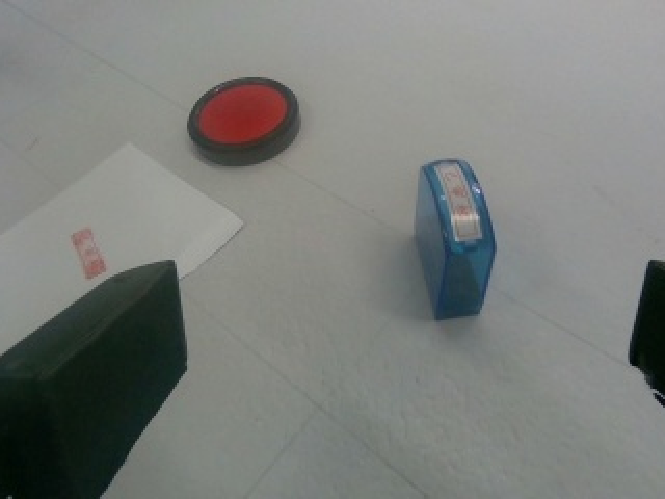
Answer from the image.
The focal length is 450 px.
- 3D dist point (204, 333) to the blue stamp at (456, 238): 5in
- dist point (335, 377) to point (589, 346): 4in
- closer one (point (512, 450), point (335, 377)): Point (512, 450)
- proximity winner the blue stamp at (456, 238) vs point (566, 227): The blue stamp at (456, 238)
